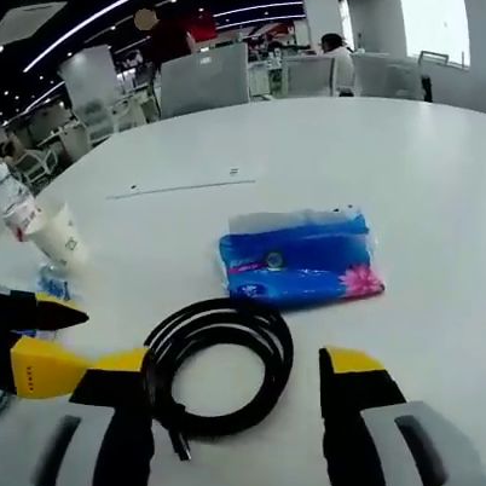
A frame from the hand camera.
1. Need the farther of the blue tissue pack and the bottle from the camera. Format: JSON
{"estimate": "bottle"}
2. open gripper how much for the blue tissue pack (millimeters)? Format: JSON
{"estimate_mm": 80}
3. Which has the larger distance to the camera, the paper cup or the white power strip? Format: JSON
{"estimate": "white power strip"}
